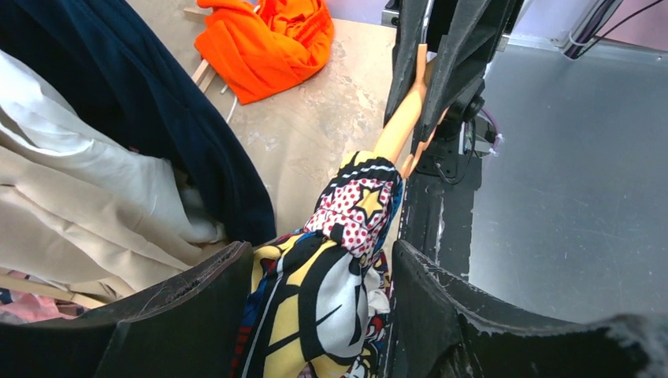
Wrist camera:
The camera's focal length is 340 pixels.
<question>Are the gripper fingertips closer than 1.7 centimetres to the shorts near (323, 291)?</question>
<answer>no</answer>
